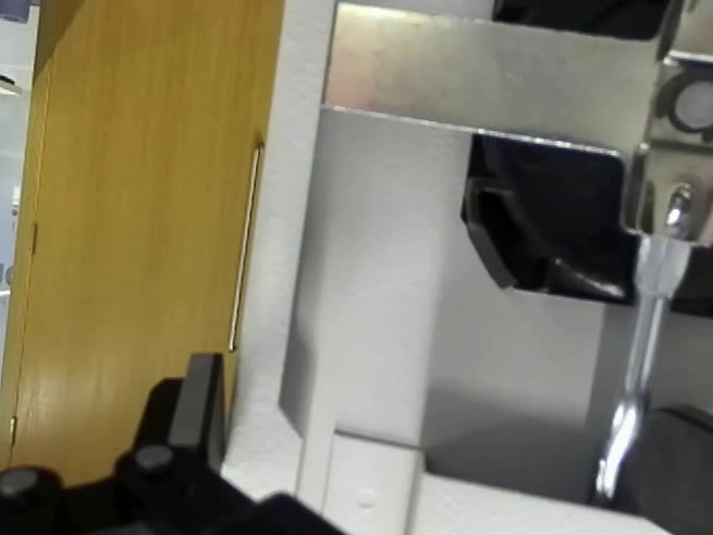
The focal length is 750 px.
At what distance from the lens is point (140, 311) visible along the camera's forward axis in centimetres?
244.6

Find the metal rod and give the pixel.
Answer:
(641, 365)

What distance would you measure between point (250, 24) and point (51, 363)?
1.32m

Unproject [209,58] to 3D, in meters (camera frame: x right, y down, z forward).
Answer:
(-0.487, -0.689, 2.437)

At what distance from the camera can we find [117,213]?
8.030 feet

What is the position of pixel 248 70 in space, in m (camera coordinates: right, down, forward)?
(-0.356, -0.644, 2.429)

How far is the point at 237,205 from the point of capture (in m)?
2.44

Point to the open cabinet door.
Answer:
(390, 333)

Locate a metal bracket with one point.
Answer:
(494, 76)

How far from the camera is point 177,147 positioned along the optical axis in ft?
8.02

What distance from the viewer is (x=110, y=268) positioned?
2.45m

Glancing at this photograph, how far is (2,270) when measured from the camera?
100.92 inches

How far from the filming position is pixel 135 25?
8.016ft

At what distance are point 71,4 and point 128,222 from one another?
76.0cm

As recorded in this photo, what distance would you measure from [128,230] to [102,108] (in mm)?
420

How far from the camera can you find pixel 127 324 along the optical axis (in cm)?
244.6

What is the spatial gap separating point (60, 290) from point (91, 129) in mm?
557
